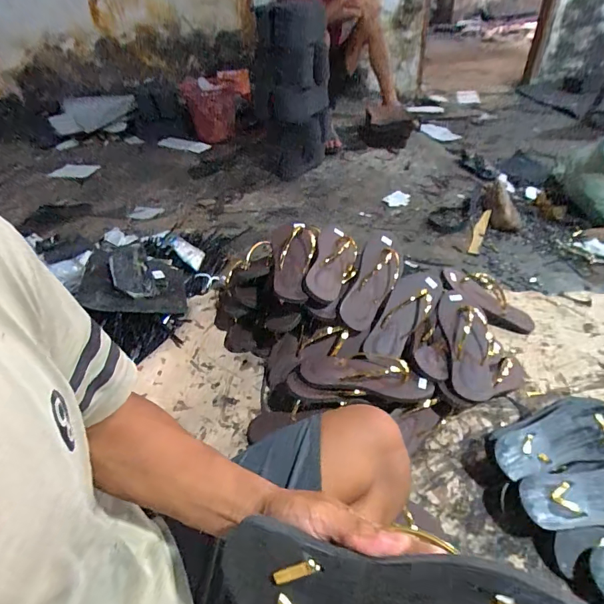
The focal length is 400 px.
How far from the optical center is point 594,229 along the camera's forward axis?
1183 mm

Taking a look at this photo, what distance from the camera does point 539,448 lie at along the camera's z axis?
0.61 metres

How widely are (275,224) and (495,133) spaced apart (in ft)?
4.70

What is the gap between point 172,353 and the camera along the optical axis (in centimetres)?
82.1

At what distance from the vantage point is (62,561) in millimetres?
247

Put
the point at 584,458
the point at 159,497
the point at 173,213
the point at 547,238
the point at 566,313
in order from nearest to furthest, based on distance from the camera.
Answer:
the point at 159,497
the point at 584,458
the point at 566,313
the point at 547,238
the point at 173,213

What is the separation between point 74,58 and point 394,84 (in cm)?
177.6

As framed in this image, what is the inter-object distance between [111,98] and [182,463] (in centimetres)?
236.3

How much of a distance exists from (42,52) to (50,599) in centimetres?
268.8

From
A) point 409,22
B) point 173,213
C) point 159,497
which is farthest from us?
point 409,22

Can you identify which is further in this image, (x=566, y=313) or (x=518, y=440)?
(x=566, y=313)

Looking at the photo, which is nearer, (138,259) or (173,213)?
(138,259)

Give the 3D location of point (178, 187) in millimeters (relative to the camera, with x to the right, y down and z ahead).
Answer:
(-496, -458, 1617)

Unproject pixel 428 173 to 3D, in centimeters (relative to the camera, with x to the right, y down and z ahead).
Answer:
(48.9, -49.6, 156.0)

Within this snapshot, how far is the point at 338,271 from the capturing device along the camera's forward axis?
81.2cm

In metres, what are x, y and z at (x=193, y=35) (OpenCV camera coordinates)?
(-0.611, -1.496, 2.259)

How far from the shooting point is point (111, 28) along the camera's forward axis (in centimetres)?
224.7

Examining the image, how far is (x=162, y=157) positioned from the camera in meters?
1.86

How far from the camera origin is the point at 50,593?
0.773 feet

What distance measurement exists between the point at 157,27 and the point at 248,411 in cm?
235.7

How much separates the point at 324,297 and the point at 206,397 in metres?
0.31

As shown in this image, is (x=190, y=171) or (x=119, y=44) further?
(x=119, y=44)

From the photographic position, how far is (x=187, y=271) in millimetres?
1079
